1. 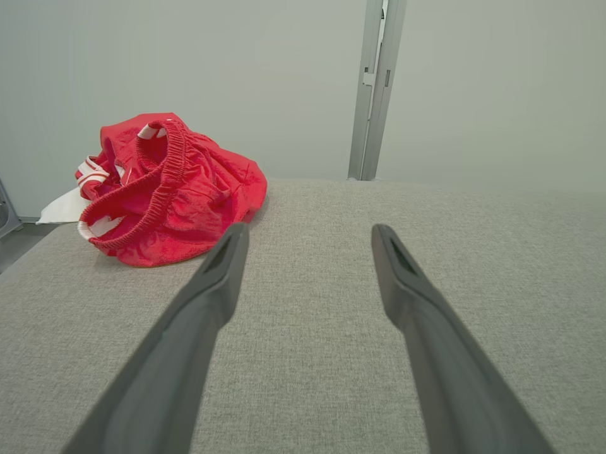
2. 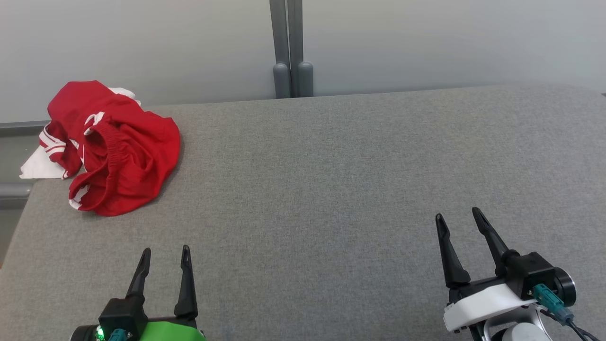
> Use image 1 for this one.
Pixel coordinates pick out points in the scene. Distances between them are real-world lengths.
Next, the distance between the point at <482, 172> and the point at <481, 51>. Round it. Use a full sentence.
The estimated distance from the point at <481, 51> to the point at <482, 172> is 29 cm.
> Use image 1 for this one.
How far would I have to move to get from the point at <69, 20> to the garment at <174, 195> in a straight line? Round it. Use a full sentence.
The vector from the point at <69, 20> to the garment at <174, 195> has a length of 65 cm.
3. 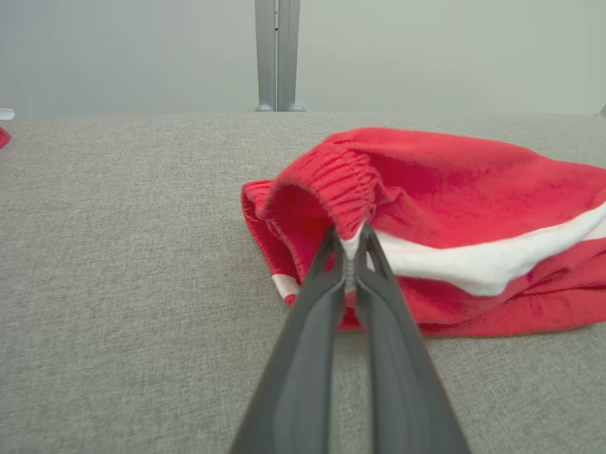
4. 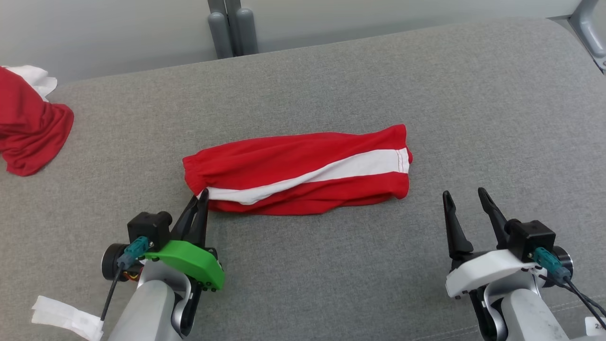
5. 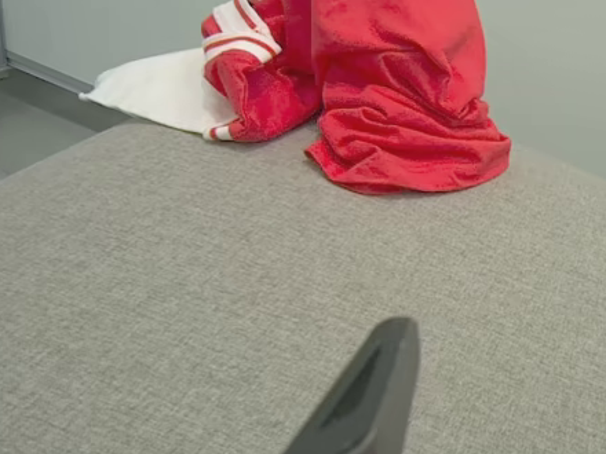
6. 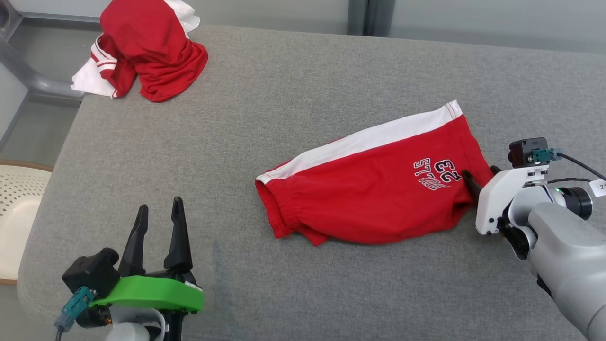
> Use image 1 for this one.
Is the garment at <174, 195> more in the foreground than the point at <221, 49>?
Yes.
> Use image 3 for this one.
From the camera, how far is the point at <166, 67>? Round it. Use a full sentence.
The z-distance from the camera to the point at <166, 67> is 55 cm.
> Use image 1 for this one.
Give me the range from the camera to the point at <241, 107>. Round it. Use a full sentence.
The point at <241, 107> appears at a camera distance of 71 cm.
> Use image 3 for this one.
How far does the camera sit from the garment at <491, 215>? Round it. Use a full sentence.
From where the picture was taken, the garment at <491, 215> is about 15 cm away.
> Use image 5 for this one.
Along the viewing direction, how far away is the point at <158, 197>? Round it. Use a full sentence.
Along the camera's viewing axis, the point at <158, 197> is 34 cm out.
